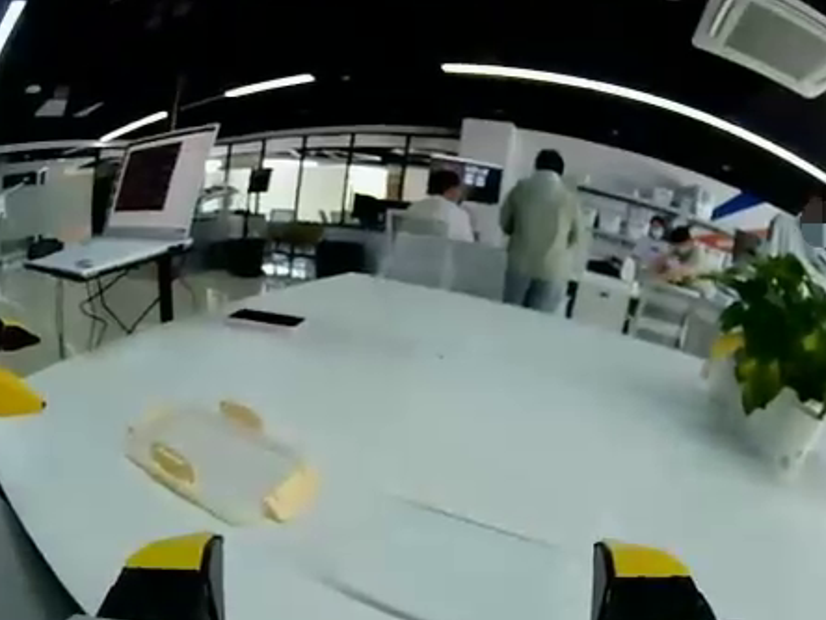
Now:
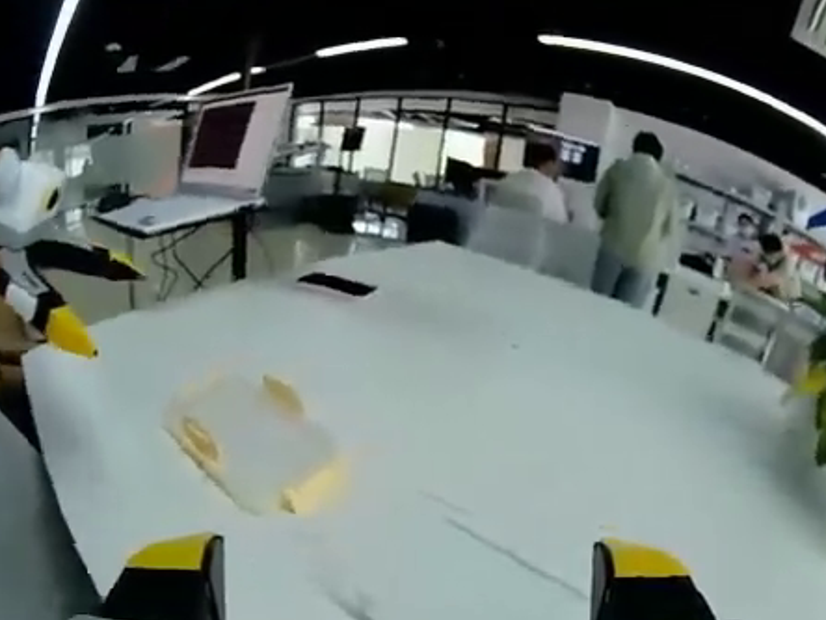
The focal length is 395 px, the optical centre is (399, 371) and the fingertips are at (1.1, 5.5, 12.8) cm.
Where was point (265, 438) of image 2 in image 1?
[236, 455]
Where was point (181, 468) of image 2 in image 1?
[153, 492]
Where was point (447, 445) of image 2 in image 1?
[404, 446]
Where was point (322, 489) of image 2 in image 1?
[299, 496]
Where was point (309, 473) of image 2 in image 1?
[282, 483]
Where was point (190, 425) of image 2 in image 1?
[161, 449]
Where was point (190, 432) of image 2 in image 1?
[161, 457]
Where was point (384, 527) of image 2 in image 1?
[364, 521]
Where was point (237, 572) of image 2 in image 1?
[234, 579]
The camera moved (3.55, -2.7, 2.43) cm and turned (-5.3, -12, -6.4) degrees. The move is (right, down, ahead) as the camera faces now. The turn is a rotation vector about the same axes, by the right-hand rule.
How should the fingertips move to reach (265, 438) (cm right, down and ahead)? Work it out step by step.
Same point in image 1: (236, 455)
Lens distortion: too large to triangulate
Estimated depth ≈ 33.9 cm
Right of the camera ≈ -12.2 cm
Down from the camera ≈ 6.1 cm
From the fingertips = (right, down, depth) - fingertips = (-12.2, 6.1, 33.9) - (1.1, 5.5, 12.8) = (-13.3, 0.6, 21.1) cm
Between the fingers? no
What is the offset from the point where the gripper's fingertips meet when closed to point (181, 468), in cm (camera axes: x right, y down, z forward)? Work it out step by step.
Same point in image 1: (153, 492)
Lens distortion: too large to triangulate
Estimated depth ≈ 28.9 cm
Right of the camera ≈ -18.4 cm
Down from the camera ≈ 8.2 cm
From the fingertips = (right, down, depth) - fingertips = (-18.4, 8.2, 28.9) - (1.1, 5.5, 12.8) = (-19.5, 2.7, 16.1) cm
Between the fingers? no
